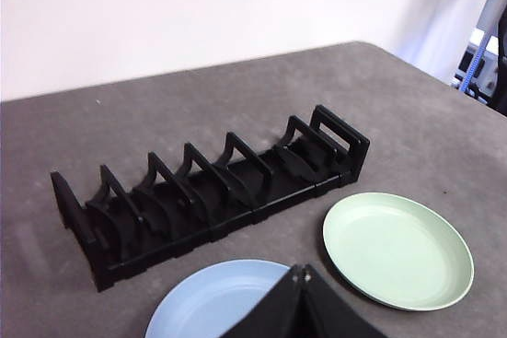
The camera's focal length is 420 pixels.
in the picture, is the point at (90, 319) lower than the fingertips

Yes.

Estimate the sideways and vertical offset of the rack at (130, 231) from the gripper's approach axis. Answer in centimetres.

19.9 centimetres left, 13.8 centimetres down.

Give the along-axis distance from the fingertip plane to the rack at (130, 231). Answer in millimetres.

326 millimetres.

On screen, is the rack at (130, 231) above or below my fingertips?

Above.

